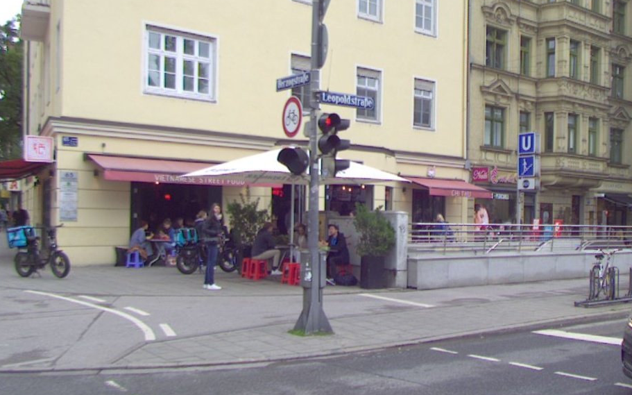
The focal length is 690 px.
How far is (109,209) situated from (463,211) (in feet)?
47.4

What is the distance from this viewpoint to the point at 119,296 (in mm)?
13210

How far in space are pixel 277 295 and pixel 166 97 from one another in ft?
32.7

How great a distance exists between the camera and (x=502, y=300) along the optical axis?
12694mm

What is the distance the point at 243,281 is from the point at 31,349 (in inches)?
296

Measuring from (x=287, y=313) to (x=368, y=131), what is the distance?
15.3 m

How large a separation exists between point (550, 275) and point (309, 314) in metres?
9.92

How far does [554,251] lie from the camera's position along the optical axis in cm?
1732

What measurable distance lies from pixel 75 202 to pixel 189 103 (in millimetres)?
4415

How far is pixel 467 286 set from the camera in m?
15.1

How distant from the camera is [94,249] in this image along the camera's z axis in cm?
1980

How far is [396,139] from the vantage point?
2623cm

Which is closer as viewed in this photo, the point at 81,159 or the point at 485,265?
the point at 485,265

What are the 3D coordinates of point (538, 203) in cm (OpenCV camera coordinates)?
(1037, 29, 3116)

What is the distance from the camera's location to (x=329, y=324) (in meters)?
9.56

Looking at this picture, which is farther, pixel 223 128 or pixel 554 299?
pixel 223 128

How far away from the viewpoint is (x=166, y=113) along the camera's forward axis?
21.1 m

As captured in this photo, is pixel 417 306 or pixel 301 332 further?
pixel 417 306

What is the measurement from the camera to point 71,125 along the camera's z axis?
19.4 m

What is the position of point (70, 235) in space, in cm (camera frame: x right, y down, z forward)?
(-658, 101, 1944)

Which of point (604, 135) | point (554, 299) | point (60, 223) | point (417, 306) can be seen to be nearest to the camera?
point (417, 306)

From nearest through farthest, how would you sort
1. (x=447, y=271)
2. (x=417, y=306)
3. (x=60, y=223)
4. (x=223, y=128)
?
(x=417, y=306), (x=447, y=271), (x=60, y=223), (x=223, y=128)

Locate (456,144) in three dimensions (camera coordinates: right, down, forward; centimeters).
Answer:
(586, -212, 2810)
